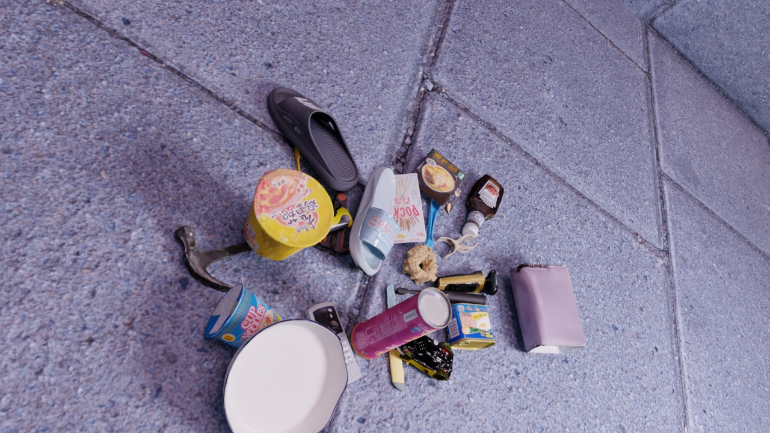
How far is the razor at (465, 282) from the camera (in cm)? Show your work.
Opposite edges: (434, 286), (497, 281)
Physical size across the line of sight ≈ 13.8 cm
Size in the image = √((497 − 434)² + (286 − 281)²) = 63 px
Focal length ≈ 550 px
Distance = focal length × physical size ÷ size in the image = 550 × 13.8 ÷ 63 = 120.5 cm
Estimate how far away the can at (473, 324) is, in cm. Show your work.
Opposite edges: (446, 332), (492, 333)
Physical size across the line of sight ≈ 9.7 cm
Size in the image = √((492 − 446)² + (333 − 332)²) = 46 px
Distance = focal length × physical size ÷ size in the image = 550 × 9.7 ÷ 46 = 116.0 cm
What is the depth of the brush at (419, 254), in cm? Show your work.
Opposite edges: (430, 199), (426, 281)
Physical size across the line of sight ≈ 18.2 cm
Size in the image = √((430 − 426)² + (281 − 199)²) = 82 px
Distance = focal length × physical size ÷ size in the image = 550 × 18.2 ÷ 82 = 122.1 cm
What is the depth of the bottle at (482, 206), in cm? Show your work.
Opposite edges: (494, 179), (465, 236)
Physical size across the line of sight ≈ 15.8 cm
Size in the image = √((494 − 465)² + (236 − 179)²) = 64 px
Distance = focal length × physical size ÷ size in the image = 550 × 15.8 ÷ 64 = 135.8 cm
